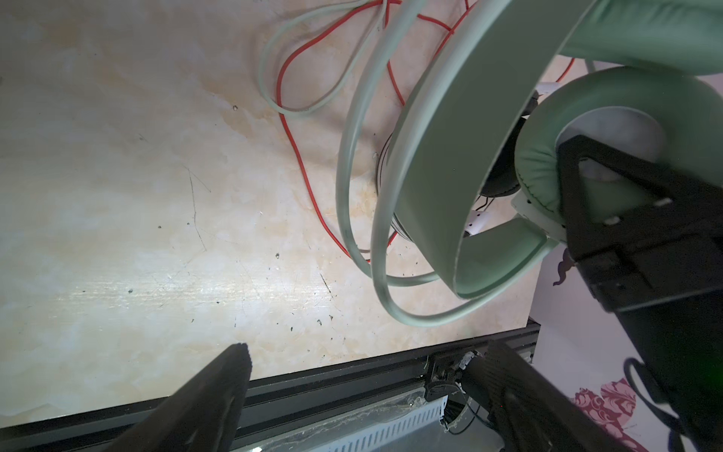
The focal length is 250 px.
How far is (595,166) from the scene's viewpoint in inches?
6.33

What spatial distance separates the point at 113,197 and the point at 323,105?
17.4 cm

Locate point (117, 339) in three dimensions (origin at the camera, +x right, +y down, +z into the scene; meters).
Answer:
(-0.183, 0.086, 0.186)

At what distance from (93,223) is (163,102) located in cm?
9.0

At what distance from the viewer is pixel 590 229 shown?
0.476 ft

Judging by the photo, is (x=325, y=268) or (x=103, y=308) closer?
(x=103, y=308)

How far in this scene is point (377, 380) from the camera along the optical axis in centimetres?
34.4

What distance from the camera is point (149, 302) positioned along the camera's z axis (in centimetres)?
19.3

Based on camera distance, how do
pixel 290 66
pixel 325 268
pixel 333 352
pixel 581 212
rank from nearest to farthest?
pixel 581 212 → pixel 290 66 → pixel 325 268 → pixel 333 352

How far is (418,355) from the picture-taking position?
0.385m

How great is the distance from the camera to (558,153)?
173mm

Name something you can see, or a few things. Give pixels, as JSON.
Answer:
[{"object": "pale green cable", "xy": [343, 156]}, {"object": "orange-red cable", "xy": [302, 164]}]

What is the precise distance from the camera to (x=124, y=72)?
167mm

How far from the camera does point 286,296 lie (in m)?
0.254

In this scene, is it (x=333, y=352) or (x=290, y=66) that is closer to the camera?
(x=290, y=66)

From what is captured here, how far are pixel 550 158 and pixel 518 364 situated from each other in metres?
0.151

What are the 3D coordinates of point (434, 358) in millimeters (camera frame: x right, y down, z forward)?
(109, 211, 398)

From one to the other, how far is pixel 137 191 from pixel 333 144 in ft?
0.525
